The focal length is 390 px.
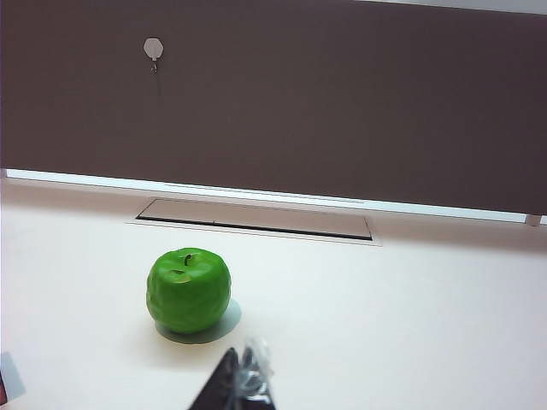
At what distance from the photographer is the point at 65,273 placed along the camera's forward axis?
17.94 inches

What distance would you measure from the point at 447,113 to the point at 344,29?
219mm

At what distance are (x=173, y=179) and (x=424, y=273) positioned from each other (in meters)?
0.458

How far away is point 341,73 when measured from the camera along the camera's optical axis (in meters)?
0.633

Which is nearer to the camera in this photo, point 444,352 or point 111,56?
point 444,352

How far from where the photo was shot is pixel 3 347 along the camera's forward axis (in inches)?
13.40

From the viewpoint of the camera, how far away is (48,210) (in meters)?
0.620

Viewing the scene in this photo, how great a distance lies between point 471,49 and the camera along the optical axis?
61.0 cm

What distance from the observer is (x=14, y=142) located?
0.709 metres

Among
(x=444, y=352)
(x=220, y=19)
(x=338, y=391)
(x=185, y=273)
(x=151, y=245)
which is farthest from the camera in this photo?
(x=220, y=19)

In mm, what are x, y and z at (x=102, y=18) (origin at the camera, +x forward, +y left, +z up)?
(622, 279, 295)

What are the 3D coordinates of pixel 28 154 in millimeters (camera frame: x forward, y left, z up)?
(716, 458, 91)

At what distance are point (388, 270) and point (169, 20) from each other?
0.504m

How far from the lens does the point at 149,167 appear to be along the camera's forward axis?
713 millimetres

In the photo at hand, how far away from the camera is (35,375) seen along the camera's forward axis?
0.315 meters

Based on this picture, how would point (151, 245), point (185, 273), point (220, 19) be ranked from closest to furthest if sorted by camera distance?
point (185, 273) < point (151, 245) < point (220, 19)

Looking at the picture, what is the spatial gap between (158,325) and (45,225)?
304mm

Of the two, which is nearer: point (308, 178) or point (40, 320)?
point (40, 320)

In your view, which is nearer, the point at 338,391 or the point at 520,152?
the point at 338,391

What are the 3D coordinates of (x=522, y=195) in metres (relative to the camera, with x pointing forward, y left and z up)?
(0.694, -0.434, 0.015)

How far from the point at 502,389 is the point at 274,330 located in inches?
8.13

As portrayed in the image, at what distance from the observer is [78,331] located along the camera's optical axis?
1.204 feet

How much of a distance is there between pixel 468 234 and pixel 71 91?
2.347 ft
